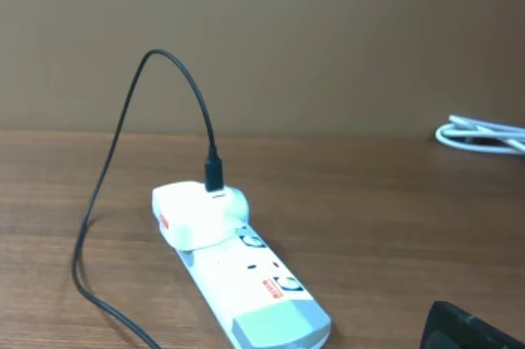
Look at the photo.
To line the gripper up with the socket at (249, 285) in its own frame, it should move 40 mm to the right and 159 mm down.
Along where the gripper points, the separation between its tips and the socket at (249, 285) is 196 mm.
